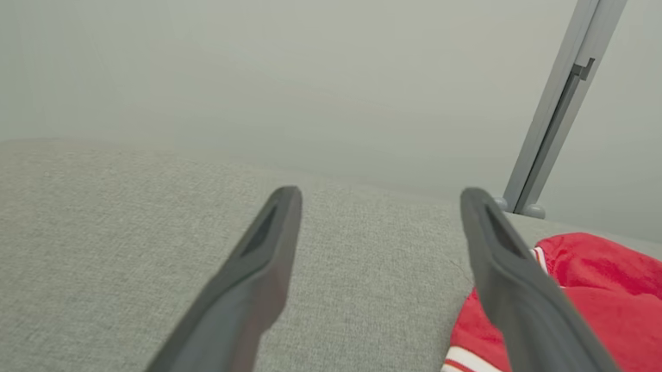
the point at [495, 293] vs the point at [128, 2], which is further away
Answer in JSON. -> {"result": "point at [128, 2]"}
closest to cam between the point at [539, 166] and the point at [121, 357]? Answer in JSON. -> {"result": "point at [121, 357]"}
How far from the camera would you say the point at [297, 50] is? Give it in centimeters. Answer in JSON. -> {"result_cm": 66}
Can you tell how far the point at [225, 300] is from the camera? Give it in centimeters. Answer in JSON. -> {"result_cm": 7}
